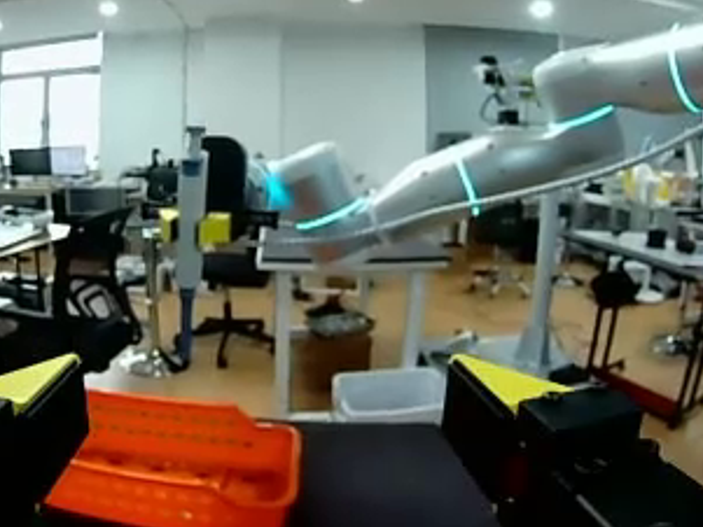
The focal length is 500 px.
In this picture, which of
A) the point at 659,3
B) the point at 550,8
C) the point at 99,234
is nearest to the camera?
the point at 99,234

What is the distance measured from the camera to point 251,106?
4.86 m

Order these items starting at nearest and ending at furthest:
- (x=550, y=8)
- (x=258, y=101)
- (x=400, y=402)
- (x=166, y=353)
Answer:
(x=400, y=402) < (x=166, y=353) < (x=550, y=8) < (x=258, y=101)

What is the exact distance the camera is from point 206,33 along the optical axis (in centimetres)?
463.6

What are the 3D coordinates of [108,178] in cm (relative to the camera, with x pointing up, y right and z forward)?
(90.3, -268.8, 498.7)

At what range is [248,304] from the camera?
340.7cm

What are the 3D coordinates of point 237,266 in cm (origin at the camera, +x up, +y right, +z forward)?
(-2.4, -59.6, 256.2)

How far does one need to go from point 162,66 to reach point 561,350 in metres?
4.71

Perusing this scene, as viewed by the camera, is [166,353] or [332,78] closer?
[166,353]

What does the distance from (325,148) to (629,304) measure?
12.735 ft

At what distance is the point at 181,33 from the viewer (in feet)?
15.51

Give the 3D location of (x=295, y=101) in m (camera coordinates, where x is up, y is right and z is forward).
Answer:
(1.700, -0.567, 4.992)

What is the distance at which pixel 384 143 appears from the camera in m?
5.19

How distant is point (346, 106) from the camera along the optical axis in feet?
16.63

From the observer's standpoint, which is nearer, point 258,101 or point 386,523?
point 386,523

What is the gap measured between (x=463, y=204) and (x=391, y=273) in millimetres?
1205

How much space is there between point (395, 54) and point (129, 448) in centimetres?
517.1

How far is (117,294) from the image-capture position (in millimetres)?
1698

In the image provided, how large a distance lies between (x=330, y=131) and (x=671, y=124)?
4.42 m

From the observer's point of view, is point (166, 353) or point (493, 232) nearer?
point (166, 353)

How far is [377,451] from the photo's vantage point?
632 mm

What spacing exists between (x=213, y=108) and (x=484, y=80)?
3505mm

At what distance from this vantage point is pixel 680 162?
4632mm
